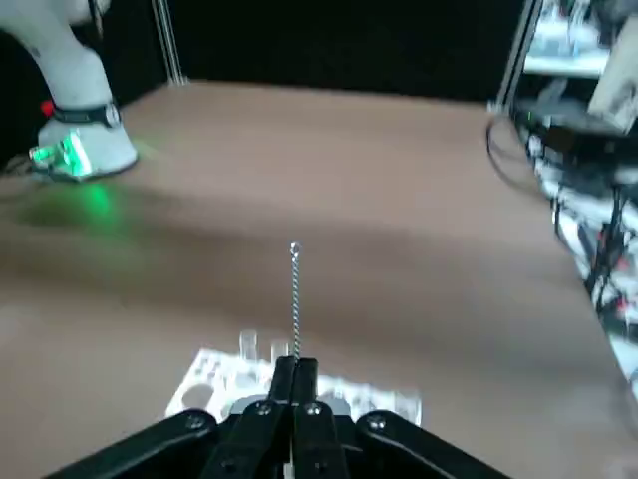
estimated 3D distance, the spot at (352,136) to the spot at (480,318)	67.0 cm.
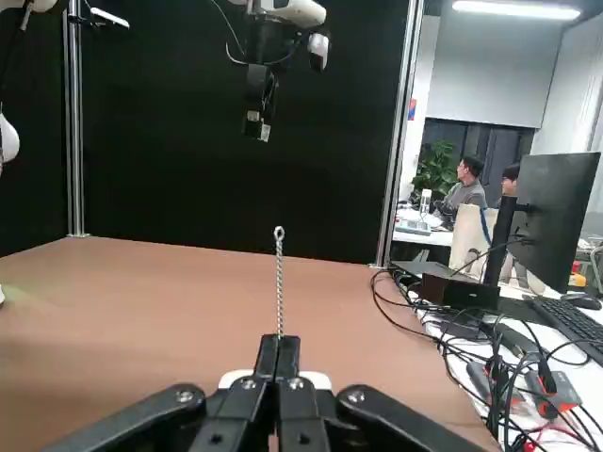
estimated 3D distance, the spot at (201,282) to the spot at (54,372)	48.0 cm.
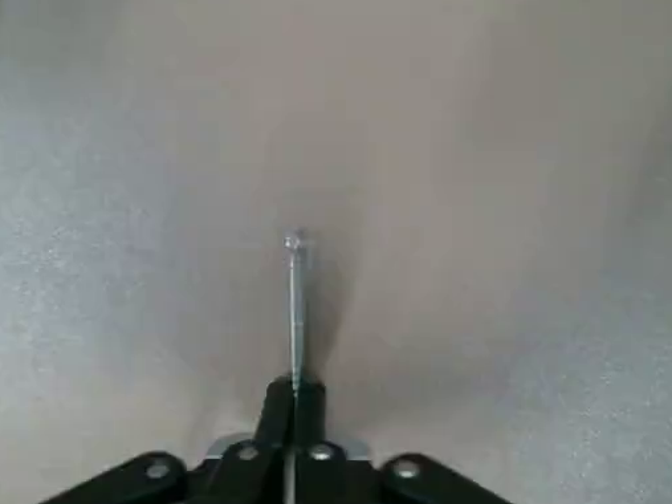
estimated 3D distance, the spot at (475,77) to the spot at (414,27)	2.3 cm.
